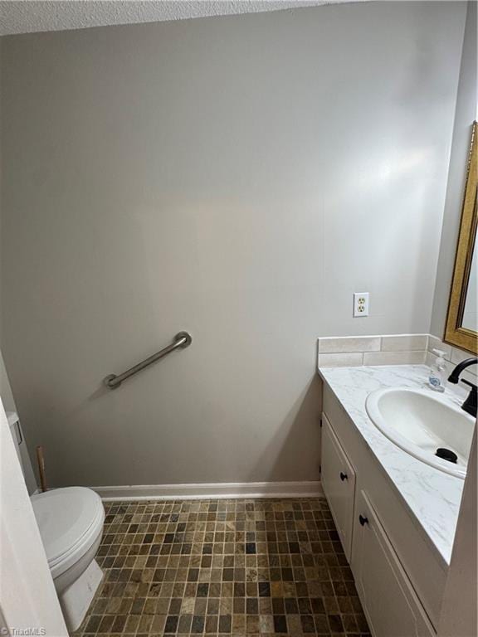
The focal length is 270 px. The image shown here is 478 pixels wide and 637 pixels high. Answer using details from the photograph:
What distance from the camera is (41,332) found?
4.55 feet

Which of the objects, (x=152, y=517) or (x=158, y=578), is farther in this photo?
(x=152, y=517)

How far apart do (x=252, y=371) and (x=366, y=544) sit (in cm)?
79

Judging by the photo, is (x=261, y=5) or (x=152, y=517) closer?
(x=261, y=5)

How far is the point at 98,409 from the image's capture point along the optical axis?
4.84 ft

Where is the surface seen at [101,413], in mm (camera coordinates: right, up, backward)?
(-751, -520, -1481)

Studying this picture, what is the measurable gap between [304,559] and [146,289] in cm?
146

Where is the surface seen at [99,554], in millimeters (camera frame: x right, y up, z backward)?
(-688, -1161, -1332)

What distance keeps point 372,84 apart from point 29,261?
1.73 meters

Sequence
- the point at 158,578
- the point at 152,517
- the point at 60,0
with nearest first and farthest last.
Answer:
the point at 60,0
the point at 158,578
the point at 152,517

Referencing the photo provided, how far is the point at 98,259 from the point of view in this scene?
130cm

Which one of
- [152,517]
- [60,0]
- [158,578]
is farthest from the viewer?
[152,517]

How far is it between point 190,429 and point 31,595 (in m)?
1.06

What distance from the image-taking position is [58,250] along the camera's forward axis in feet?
4.25

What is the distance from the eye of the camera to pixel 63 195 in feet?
4.08

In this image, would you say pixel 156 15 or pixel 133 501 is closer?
pixel 156 15

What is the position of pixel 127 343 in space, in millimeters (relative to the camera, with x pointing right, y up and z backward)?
(-576, -131, -1396)

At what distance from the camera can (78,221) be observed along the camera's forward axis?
49.9 inches

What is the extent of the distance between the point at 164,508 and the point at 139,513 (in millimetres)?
137

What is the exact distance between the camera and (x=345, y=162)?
1203 millimetres

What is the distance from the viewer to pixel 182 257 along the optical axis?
130 centimetres

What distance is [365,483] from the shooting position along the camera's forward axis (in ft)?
3.05

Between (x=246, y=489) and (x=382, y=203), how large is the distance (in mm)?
1668
